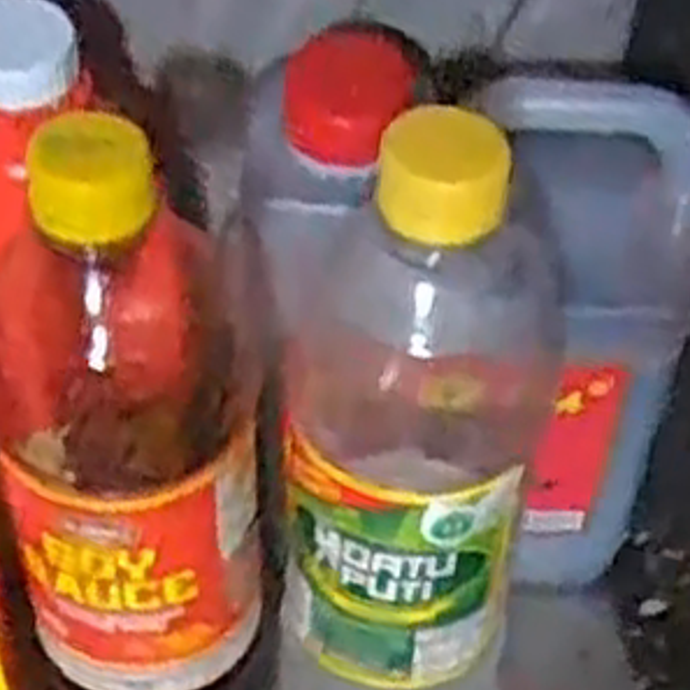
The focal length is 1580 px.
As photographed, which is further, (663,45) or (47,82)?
(663,45)

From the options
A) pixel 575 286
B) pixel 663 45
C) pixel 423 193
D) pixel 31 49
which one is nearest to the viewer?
pixel 423 193

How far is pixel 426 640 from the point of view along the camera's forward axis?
49.2cm

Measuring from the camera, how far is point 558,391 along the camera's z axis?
0.52m

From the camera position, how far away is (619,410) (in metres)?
0.53

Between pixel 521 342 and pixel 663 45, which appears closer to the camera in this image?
pixel 521 342

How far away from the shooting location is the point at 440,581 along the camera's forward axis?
469 millimetres

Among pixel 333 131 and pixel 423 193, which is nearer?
pixel 423 193

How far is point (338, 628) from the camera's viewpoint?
1.641 feet

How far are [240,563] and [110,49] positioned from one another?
17.5 centimetres

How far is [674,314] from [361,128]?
0.378ft

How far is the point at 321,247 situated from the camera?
481 millimetres

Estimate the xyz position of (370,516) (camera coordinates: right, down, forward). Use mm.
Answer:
(7, 49, 446)

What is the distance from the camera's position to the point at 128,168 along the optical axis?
0.39 metres

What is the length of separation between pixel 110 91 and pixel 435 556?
0.20 metres

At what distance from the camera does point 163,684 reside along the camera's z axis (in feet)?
1.66

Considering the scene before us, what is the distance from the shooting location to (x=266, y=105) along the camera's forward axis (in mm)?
487

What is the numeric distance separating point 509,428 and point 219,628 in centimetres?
12.2

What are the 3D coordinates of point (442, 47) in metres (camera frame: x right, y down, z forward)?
(0.033, -0.100, 0.540)

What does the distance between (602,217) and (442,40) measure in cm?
9.1

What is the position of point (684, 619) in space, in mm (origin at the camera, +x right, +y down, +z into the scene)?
(193, 156, 884)

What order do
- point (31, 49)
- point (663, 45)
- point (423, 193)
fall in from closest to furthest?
point (423, 193), point (31, 49), point (663, 45)

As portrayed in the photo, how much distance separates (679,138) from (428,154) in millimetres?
128
